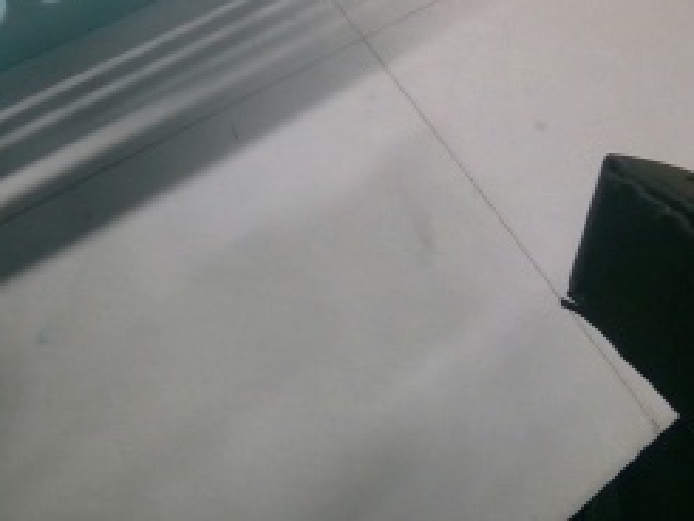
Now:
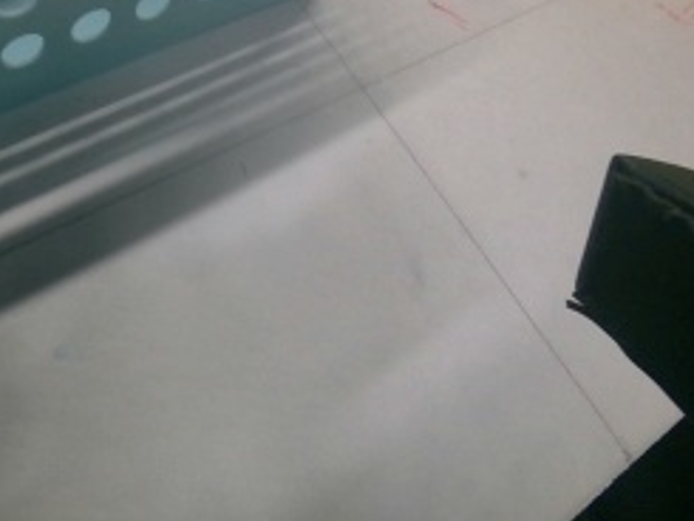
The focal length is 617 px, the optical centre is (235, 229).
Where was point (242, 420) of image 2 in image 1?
[238, 401]
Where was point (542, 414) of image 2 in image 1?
[562, 385]
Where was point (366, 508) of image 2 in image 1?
[373, 489]
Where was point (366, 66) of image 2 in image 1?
[367, 15]
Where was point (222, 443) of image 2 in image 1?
[217, 426]
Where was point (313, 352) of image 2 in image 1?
[313, 327]
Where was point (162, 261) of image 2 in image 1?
[150, 236]
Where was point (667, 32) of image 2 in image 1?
out of view
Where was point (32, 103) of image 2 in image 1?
[6, 71]
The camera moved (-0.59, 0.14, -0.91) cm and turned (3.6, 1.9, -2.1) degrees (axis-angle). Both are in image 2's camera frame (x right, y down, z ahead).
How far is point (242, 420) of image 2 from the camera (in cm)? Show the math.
Match in image 1: (238, 401)
Lens distortion: small
With the camera's turn undone = (238, 401) rotated by (-3.6, -1.9, 2.1) degrees = (210, 443)
Disparity in x = 210 − 242 = -32 px
Pixels from centre = 210 − 235 = -25 px
Depth = (focal length × move right − pixels from centre × move ahead) / disparity = (617 × (-0.59) − (-25) × (-0.91)) / (-32) = (-364.03 − 22.75) / (-32) = -386.78 / (-32) = 12.1 cm
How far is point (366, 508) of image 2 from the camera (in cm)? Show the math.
Match in image 1: (373, 489)
Lens distortion: small
With the camera's turn undone = (373, 489) rotated by (-3.6, -1.9, 2.1) degrees = (345, 539)
Disparity in y = 539 − 508 = 31 px
Pixels from centre = 539 − 229 = 310 px
Depth = (focal length × move down − pixels from centre × move ahead) / disparity = (617 × 0.14 − 310 × (-0.91)) / 31 = (86.38 − (-282.1)) / 31 = 368.48 / 31 = 11.9 cm
